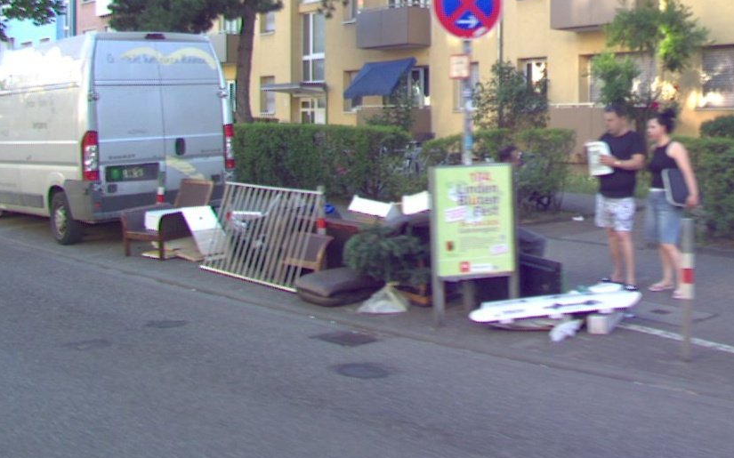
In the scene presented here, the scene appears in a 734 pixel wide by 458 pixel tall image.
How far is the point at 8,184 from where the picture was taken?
45.5ft

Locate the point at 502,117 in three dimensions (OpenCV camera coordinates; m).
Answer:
(3.36, -2.66, 21.98)

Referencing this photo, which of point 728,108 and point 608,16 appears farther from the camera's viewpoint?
point 608,16

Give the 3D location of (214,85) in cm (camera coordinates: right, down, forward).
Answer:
(-205, -193, 1276)

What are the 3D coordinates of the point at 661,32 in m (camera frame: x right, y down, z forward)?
(5.51, -3.55, 15.85)

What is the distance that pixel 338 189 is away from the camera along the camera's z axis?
50.4 feet

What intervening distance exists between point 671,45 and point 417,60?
404 inches

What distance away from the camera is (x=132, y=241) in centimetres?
1129

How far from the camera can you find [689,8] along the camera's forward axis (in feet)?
56.3

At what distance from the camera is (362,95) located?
81.9ft

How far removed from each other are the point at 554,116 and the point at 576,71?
1.28m

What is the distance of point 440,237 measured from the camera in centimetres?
780

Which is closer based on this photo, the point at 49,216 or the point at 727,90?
the point at 49,216

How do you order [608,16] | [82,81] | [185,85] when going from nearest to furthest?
[82,81] → [185,85] → [608,16]

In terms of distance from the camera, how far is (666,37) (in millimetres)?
15895

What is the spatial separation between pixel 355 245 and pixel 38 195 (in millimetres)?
6033

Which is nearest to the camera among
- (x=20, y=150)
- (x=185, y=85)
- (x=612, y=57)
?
(x=185, y=85)

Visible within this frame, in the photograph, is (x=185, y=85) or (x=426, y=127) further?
(x=426, y=127)

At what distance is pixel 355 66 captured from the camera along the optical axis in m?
27.5

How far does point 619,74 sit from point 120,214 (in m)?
9.50

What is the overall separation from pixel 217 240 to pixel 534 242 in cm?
437

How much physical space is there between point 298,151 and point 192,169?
365cm

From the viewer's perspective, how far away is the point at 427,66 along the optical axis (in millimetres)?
24650
